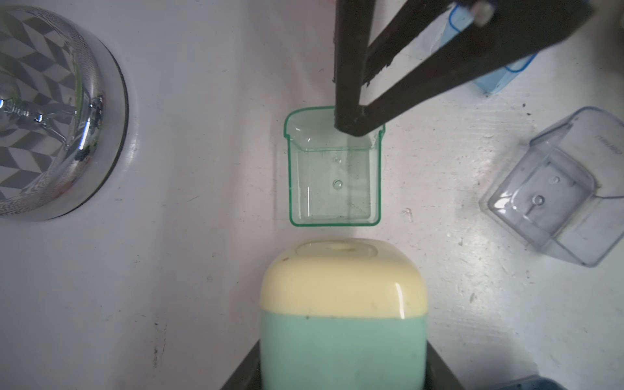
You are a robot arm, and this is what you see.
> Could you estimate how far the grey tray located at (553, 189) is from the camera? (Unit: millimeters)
I'd say 136 millimeters.
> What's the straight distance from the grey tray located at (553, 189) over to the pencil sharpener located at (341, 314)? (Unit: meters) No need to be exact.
Best guess: 0.16 meters.
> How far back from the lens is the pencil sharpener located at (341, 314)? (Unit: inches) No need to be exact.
3 inches, roughly.
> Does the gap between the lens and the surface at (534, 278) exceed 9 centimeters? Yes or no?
yes
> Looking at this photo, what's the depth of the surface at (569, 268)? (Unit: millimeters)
Roughly 133 millimeters.
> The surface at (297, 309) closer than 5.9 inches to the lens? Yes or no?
yes
